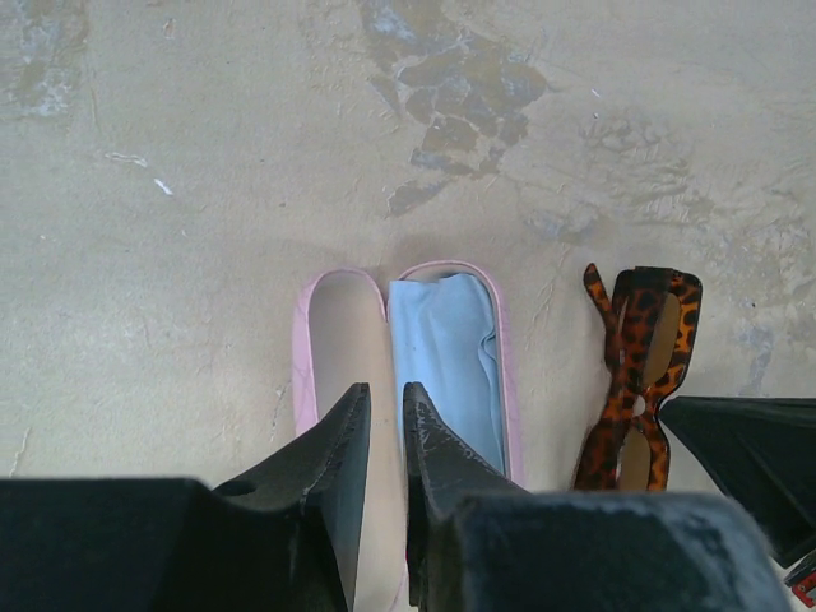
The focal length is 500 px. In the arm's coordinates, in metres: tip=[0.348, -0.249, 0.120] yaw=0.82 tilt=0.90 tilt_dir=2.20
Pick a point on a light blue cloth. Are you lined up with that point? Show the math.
Light blue cloth: at (443, 325)
Going straight down, the gripper lands at: (347, 370)
Error right in the image: about 0.041 m
Error up in the image: about 0.022 m
Image right, in the arm's axes = (cos(yaw), sin(yaw)) = (cos(0.82), sin(0.82)) = (0.682, 0.731)
Image up, in the arm's axes = (-sin(yaw), cos(yaw)) = (-0.731, 0.682)
Move = error right * image right + error up * image up = 0.041 * (0.682, 0.731) + 0.022 * (-0.731, 0.682) = (0.012, 0.045) m
Target = tip + move = (0.348, -0.249) + (0.012, 0.045) = (0.360, -0.204) m
Distance to move = sqrt(0.012^2 + 0.045^2) = 0.047 m
Lined up (within 0.02 m)? 0.047 >= 0.02, so no
